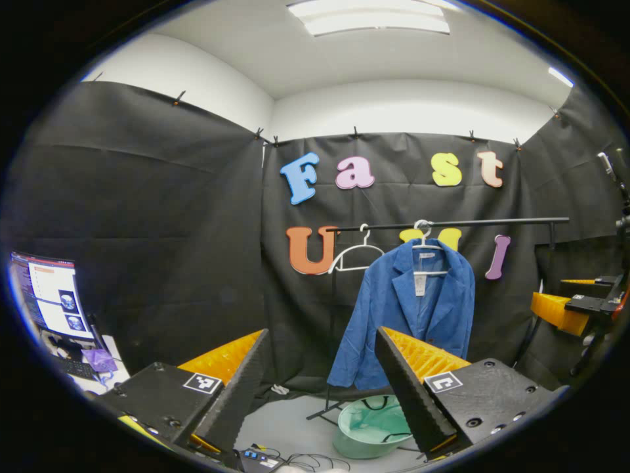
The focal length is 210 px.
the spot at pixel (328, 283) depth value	112 centimetres.
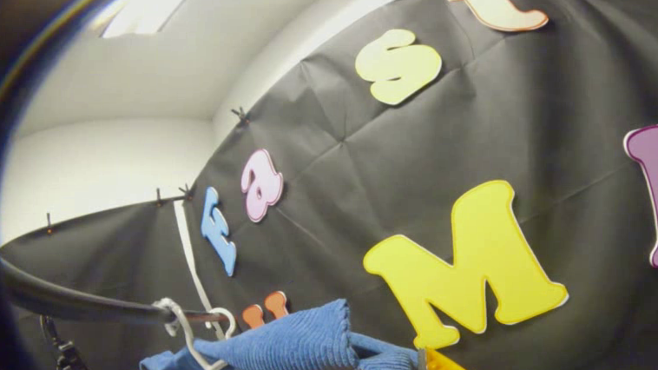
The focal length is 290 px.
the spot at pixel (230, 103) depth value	217 centimetres.
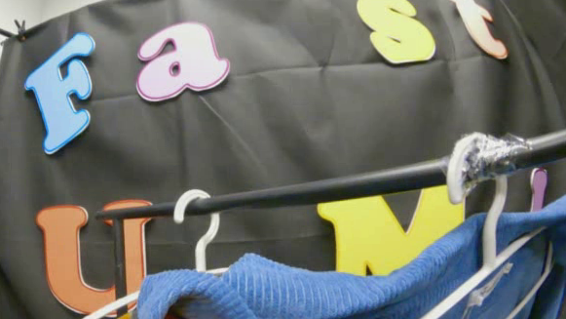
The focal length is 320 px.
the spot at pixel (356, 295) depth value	16 centimetres.
